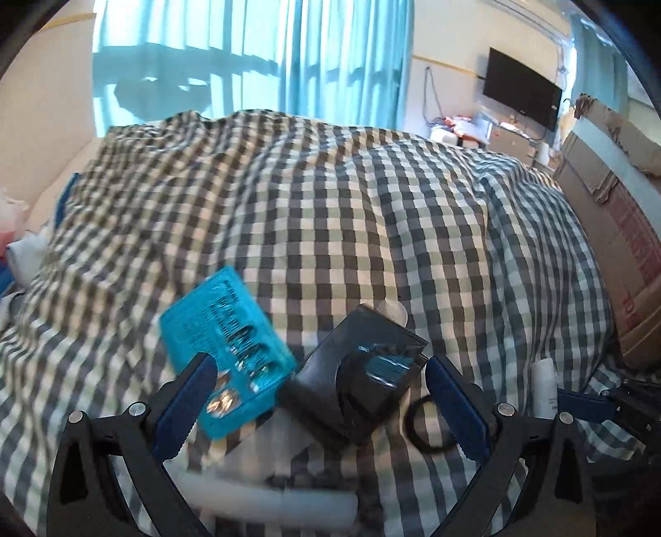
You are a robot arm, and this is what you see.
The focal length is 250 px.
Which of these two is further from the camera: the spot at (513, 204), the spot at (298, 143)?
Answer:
It would be the spot at (298, 143).
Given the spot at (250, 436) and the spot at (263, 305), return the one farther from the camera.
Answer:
The spot at (263, 305), by depth.
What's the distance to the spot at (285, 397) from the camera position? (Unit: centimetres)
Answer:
I'd estimate 10.9 cm.
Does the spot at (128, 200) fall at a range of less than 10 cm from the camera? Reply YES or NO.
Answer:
NO
